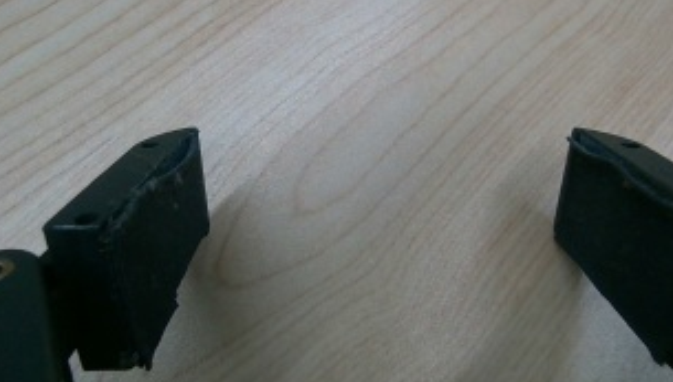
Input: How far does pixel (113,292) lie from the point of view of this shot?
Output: 0.063 m, roughly.
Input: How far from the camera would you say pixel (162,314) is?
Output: 0.074 m, roughly.
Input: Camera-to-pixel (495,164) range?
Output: Close to 0.108 m.
